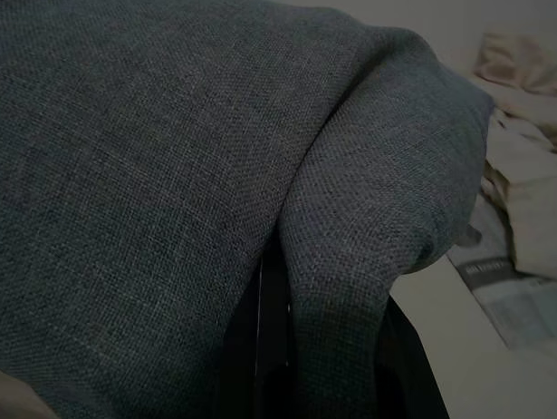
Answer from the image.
[request] need distance pixel x=153, y=267 to pixel x=518, y=246
(Unit: millimetres) Return JSON.
[reply] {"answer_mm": 538}
[request] Tell me how far into the scene pixel x=518, y=246 sits, measured from the camera. (Unit: millimetres) Return JSON.
[reply] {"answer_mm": 489}
[request] Tell me the distance from the viewpoint to pixel x=153, y=267. (Unit: millimetres) Return JSON.
[reply] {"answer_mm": 76}
